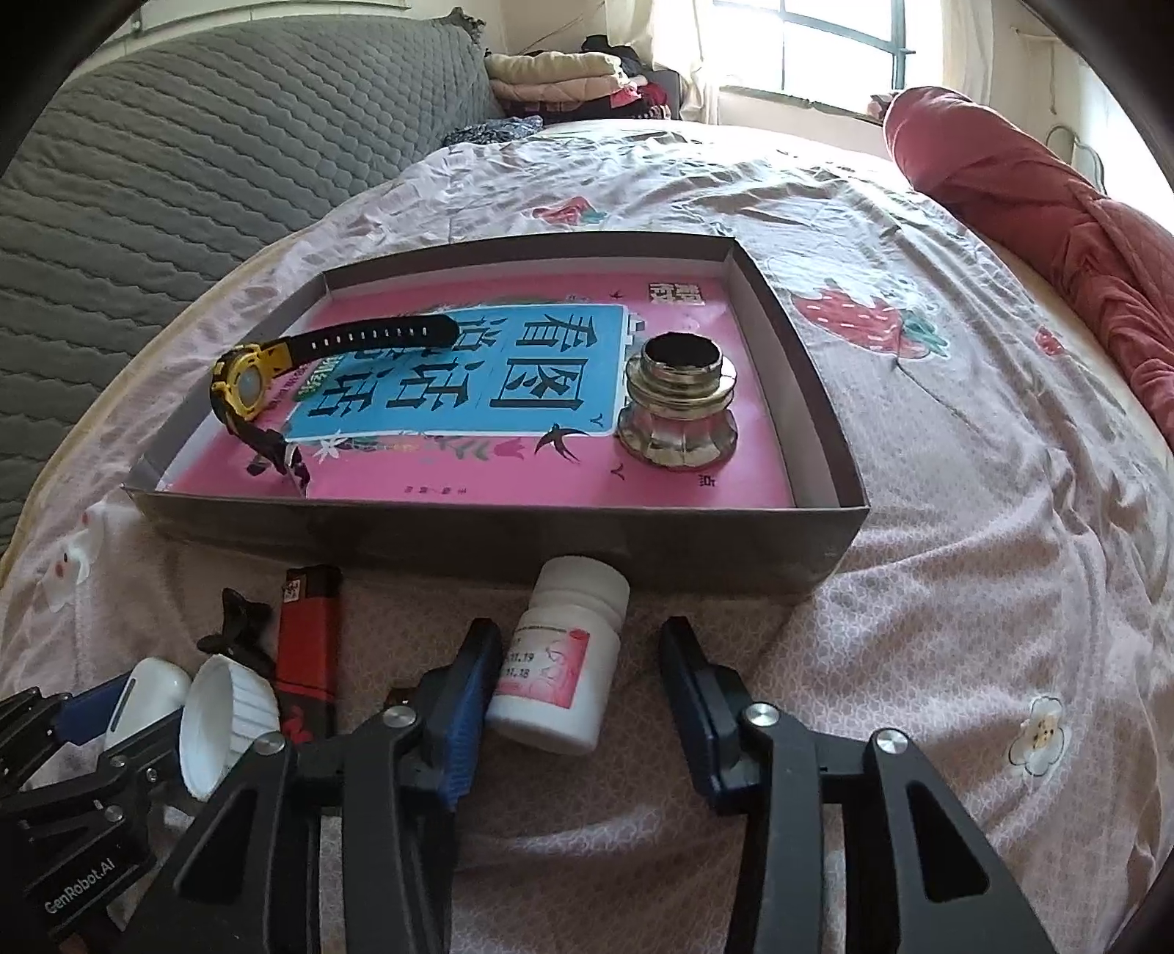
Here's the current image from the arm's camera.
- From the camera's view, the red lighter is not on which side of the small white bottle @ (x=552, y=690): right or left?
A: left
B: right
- B
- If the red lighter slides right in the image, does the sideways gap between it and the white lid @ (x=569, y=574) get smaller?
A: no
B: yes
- B
